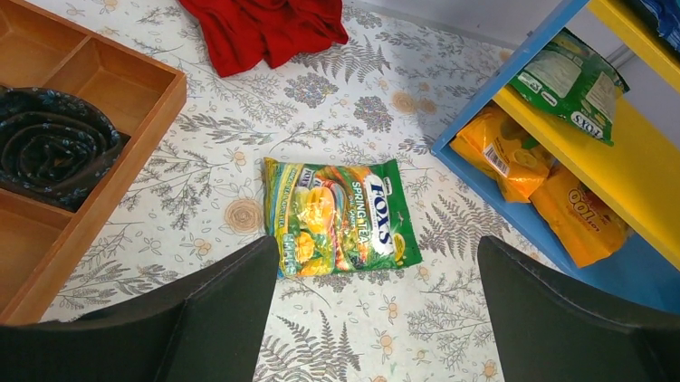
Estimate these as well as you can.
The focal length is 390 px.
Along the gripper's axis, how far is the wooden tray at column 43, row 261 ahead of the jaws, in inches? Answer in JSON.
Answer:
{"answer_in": 2.3}
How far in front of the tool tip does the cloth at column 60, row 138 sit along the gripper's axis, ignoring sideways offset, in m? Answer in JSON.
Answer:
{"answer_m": 0.163}
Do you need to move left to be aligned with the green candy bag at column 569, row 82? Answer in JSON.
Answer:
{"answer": false}
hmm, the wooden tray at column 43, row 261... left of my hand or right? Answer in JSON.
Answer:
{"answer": "left"}
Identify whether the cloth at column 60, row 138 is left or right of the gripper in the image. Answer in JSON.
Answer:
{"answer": "left"}
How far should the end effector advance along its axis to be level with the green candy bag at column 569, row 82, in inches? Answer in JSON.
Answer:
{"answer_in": 12.4}
